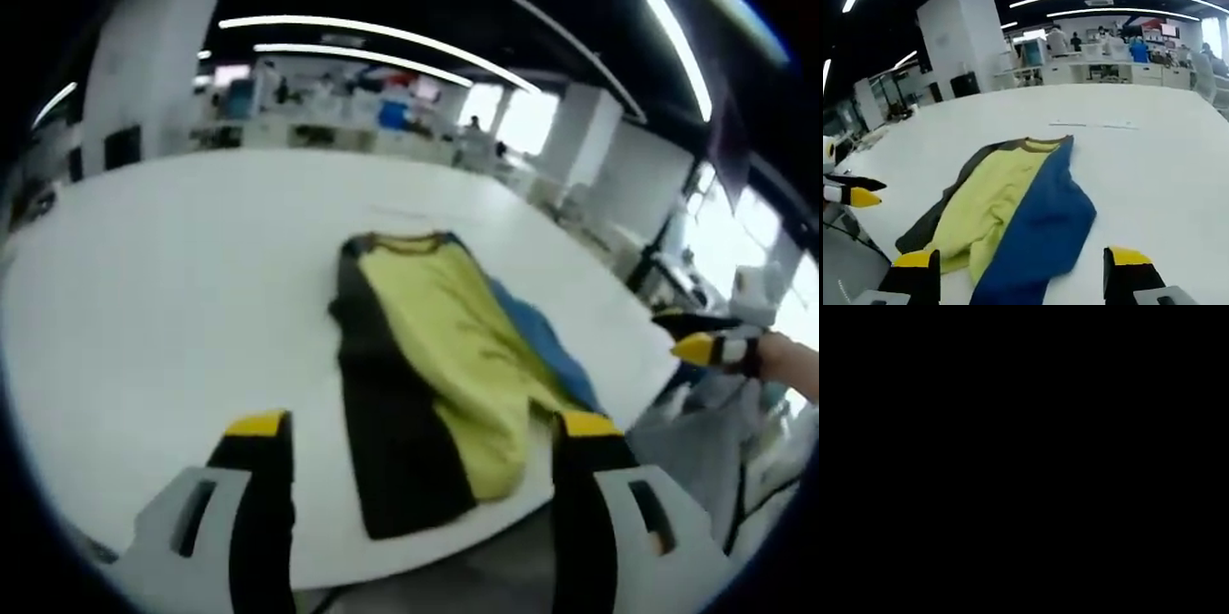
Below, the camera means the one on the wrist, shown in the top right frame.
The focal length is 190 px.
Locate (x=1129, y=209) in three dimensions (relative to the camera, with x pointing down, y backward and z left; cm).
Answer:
(9.1, -27.5, -17.2)

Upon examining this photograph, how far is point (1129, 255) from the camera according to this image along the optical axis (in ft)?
0.277

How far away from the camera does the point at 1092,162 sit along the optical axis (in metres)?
0.406

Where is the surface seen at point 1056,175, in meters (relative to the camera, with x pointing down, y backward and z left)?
(0.041, -0.349, -0.055)

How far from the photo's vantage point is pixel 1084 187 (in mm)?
345

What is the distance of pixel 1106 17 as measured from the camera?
15.121ft

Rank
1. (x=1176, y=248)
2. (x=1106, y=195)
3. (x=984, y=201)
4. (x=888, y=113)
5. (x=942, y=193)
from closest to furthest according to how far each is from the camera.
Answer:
(x=1176, y=248), (x=1106, y=195), (x=984, y=201), (x=942, y=193), (x=888, y=113)

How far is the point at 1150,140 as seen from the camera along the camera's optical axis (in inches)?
16.92

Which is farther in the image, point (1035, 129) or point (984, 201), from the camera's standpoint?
point (1035, 129)

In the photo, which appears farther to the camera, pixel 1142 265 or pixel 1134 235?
pixel 1134 235

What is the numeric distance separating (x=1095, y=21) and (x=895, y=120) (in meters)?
6.212

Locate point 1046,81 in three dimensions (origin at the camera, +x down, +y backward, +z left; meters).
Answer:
(-0.939, -2.419, -0.276)

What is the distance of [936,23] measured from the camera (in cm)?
249.2

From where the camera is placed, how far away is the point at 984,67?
2817 mm

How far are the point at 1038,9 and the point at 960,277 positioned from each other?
6.501m

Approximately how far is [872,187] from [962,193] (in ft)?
0.642

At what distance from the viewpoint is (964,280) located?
0.224 metres

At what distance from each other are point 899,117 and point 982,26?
220.4 cm

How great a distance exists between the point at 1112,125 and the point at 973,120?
0.587 meters

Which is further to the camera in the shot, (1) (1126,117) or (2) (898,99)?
(2) (898,99)

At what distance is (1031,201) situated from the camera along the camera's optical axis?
29.6 cm

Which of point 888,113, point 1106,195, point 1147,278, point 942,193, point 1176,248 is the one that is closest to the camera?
point 1147,278

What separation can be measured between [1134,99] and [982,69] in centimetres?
261.4
